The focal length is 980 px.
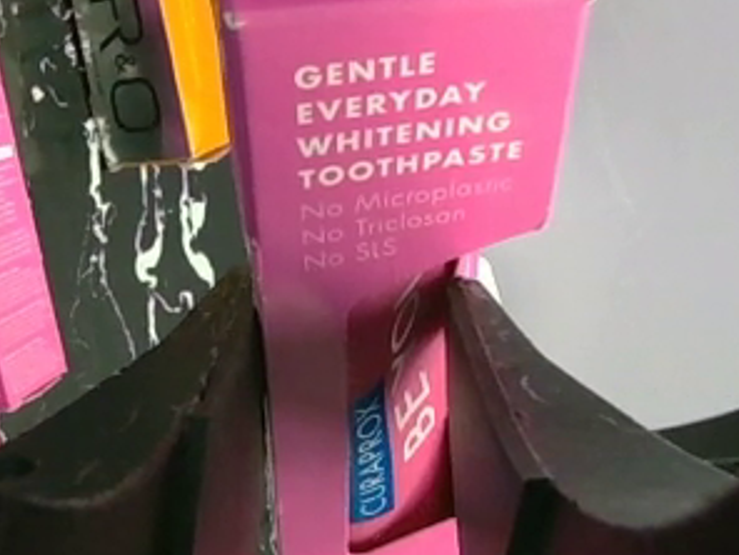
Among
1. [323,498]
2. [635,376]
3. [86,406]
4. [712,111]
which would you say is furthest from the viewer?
[635,376]

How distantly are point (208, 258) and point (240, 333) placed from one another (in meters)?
0.41

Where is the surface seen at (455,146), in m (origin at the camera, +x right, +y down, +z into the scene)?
(0.010, -0.015, 0.107)

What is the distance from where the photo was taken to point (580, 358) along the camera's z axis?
88.8cm

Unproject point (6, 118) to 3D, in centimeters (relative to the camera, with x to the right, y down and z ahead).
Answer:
(-12.6, -5.5, 33.3)

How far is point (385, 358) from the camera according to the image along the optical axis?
0.427 ft

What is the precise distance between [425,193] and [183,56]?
32.1cm

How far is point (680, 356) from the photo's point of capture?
2.803 ft

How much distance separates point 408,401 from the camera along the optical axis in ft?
0.45

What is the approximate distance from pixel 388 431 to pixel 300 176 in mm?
47

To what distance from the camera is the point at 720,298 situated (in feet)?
2.74

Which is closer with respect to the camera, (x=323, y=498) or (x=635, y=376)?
(x=323, y=498)

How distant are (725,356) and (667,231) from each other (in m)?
0.12

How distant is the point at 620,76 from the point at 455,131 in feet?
2.56

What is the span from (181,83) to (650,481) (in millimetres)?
363

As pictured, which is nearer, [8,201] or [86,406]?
[86,406]

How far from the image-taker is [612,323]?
0.87m

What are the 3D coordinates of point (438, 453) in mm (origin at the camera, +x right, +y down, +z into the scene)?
(10, 25, 145)

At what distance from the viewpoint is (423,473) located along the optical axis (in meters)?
0.14

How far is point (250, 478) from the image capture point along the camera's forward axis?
119mm

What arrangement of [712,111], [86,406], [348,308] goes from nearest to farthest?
[86,406] → [348,308] → [712,111]

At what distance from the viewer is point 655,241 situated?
2.784 ft

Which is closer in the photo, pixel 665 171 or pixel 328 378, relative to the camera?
pixel 328 378
